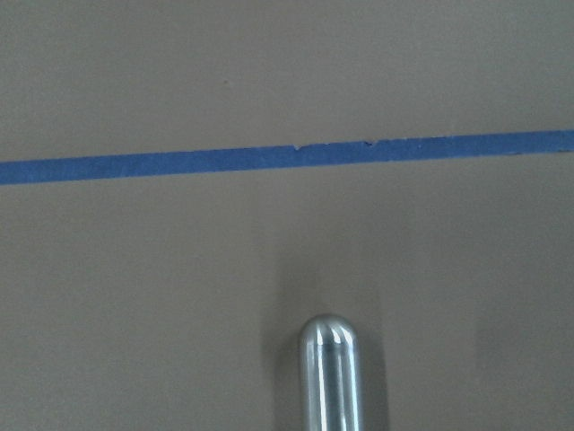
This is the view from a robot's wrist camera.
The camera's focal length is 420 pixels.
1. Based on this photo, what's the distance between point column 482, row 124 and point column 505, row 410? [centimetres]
about 12.6 cm
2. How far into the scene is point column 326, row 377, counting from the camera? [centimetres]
about 16.5 cm
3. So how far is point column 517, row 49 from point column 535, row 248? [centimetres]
about 8.9 cm
